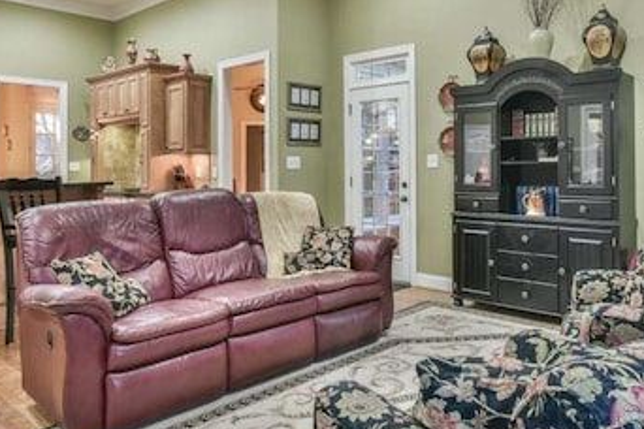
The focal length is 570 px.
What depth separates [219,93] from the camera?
266 inches

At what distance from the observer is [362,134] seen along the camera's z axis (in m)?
6.14

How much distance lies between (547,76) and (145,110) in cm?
484

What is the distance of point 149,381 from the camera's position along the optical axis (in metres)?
2.91

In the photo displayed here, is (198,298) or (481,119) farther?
(481,119)

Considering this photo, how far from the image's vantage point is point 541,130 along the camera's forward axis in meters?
4.42

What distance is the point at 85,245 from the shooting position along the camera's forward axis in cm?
339

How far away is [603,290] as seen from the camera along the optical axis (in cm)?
276

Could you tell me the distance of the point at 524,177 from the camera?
4704mm

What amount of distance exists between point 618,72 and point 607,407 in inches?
145

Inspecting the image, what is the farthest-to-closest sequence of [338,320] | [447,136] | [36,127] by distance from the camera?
1. [36,127]
2. [447,136]
3. [338,320]

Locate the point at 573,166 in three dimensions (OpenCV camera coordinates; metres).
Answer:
(1.91, -0.36, 4.09)

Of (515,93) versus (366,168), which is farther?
(366,168)

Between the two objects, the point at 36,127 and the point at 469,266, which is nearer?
the point at 469,266

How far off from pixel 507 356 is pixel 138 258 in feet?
8.34

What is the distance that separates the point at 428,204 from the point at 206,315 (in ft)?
9.80

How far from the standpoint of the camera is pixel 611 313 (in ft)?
6.81

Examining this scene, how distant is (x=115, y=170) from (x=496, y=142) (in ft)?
17.1

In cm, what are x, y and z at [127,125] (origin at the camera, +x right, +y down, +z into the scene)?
(-248, -119, 757)

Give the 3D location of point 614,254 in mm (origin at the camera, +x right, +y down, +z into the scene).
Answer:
(2098, 287, 3899)

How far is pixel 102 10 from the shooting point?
332 inches

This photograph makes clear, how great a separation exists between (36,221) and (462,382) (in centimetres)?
274

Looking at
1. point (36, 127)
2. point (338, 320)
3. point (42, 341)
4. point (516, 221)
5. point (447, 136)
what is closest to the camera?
point (42, 341)
